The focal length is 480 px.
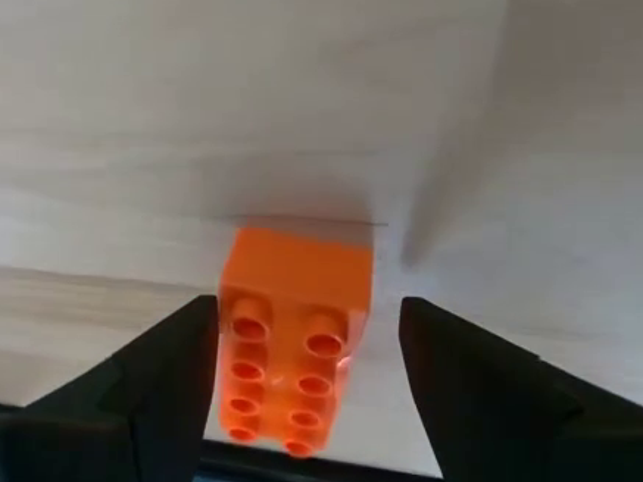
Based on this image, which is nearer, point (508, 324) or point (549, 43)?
point (549, 43)

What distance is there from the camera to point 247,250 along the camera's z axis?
0.10 m

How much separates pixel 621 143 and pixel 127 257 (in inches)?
4.45

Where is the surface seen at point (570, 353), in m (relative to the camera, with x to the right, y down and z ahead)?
(0.061, 0.028, 0.126)

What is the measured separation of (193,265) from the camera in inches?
4.83

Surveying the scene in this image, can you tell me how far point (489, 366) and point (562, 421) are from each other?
15 mm

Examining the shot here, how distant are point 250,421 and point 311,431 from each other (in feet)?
0.05

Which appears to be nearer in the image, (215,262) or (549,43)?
(549,43)

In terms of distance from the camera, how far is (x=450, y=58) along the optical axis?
0.08m

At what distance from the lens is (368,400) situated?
15.4cm

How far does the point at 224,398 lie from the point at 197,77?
0.256ft

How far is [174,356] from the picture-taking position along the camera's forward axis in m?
0.07

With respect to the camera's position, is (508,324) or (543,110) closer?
(543,110)

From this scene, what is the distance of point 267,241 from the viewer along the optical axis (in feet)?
0.35

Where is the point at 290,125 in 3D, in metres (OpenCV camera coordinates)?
(-0.006, -0.023, 0.093)

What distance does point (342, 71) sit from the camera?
84 mm

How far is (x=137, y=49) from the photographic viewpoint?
0.09 metres

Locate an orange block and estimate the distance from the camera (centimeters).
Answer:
(292,341), 10.3 centimeters
